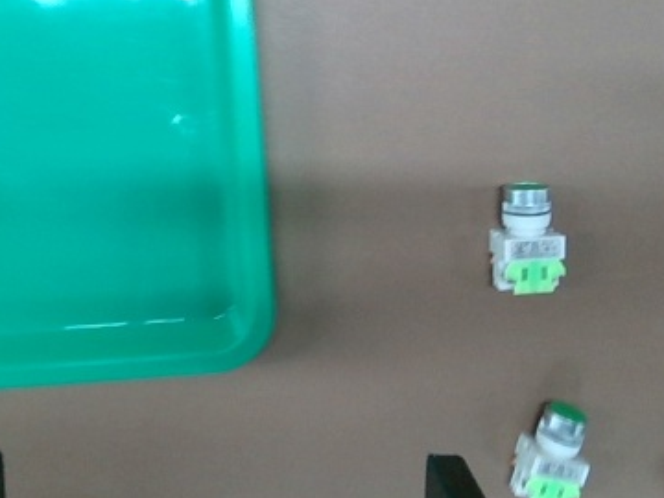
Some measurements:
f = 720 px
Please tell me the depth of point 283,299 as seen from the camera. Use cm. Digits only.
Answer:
45.2
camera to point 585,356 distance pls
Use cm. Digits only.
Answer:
48.9
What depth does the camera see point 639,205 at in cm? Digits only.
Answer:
46.5
